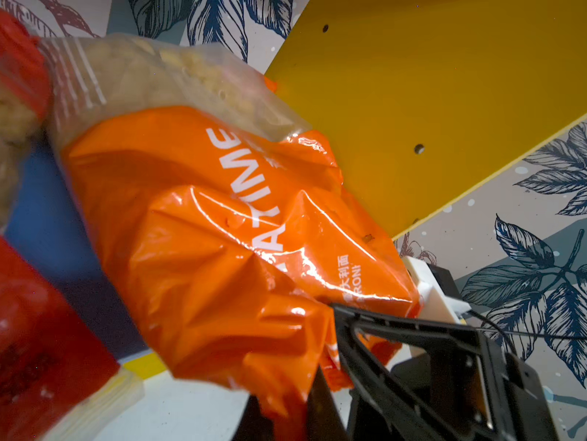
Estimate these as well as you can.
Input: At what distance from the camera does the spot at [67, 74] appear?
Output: I'd say 12.8 cm.
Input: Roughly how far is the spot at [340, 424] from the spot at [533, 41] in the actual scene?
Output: It comes to 20.0 cm.
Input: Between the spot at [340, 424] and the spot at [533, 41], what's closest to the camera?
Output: Looks like the spot at [340, 424].
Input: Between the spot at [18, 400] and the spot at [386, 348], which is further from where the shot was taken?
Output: That would be the spot at [386, 348].
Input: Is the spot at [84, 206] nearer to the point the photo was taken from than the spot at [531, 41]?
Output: yes
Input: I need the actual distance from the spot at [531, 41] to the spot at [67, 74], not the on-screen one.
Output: It's about 25.4 cm.
